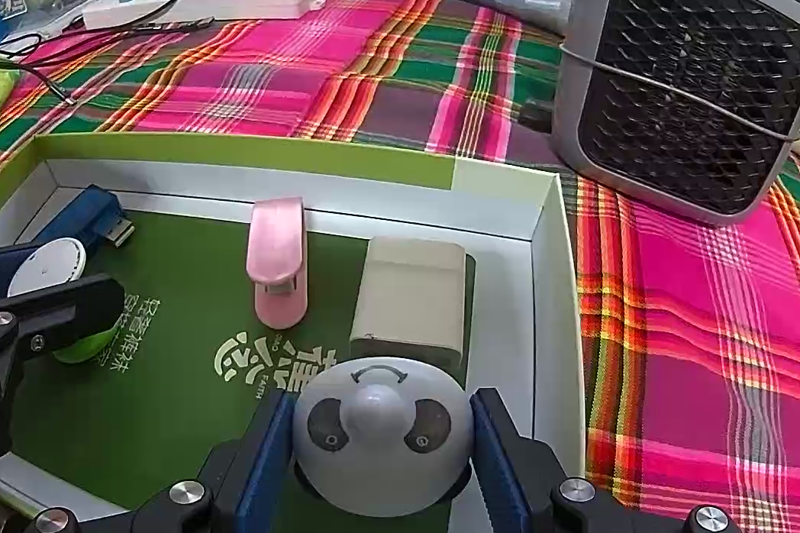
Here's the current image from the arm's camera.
**Question:** If a lamp at the camera lit two equally pale objects, which would get less light, the pink clip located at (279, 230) or the grey panda-faced round gadget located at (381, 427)?
**Answer:** the pink clip

**Question:** Which image direction, right or left, takes a centred tool toward the pink clip?
**Answer:** left

**Question:** Towing the pink clip and the grey panda-faced round gadget away from the lens together, is the grey panda-faced round gadget the trailing one?
**Answer:** yes

**Question:** If rows were numbered upward starting from the bottom edge, which of the pink clip or the grey panda-faced round gadget would be in a higher-numbered row?
**Answer:** the pink clip

**Question:** A point one quarter of the way from the grey fan heater toward the pink clip lies on which side of the grey fan heater, left or right?
**Answer:** left

**Question:** If a waterline drawn on the image rose steadily from its bottom edge, which of the grey panda-faced round gadget or the grey fan heater would it reach last?
**Answer:** the grey fan heater

